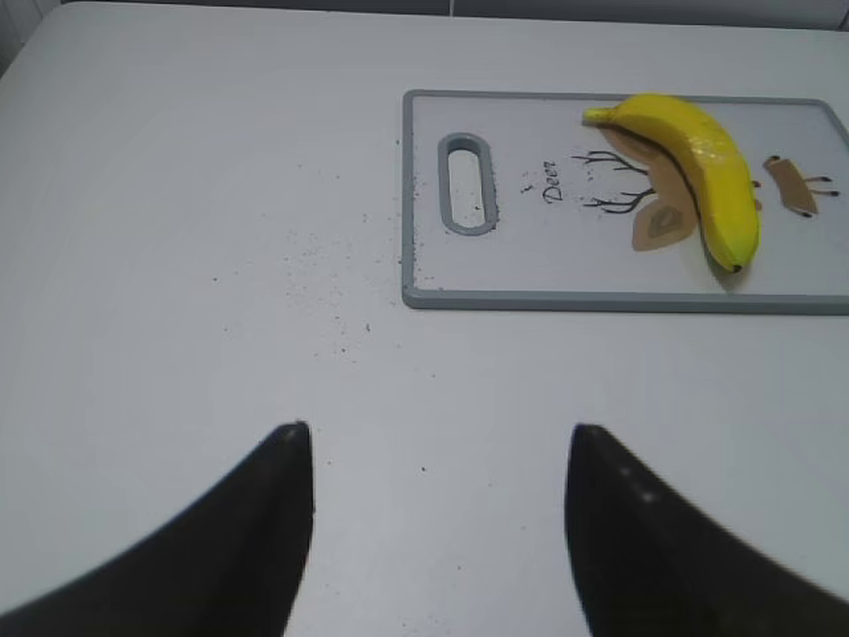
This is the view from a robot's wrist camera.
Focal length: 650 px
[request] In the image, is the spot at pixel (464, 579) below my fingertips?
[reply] yes
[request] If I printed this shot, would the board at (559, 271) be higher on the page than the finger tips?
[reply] yes
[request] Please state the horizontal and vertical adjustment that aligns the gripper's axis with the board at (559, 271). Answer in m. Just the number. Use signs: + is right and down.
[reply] (+0.082, +0.060)
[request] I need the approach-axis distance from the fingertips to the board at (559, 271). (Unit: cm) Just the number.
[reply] 30.7
